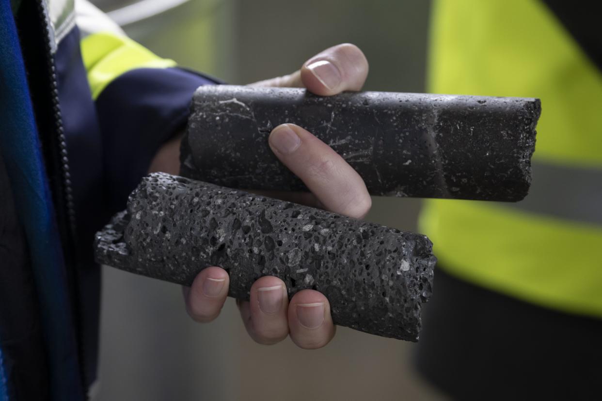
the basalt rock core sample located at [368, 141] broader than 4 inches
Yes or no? No.
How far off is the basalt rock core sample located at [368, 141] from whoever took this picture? 14.5 inches.
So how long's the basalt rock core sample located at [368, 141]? 5.5 inches.
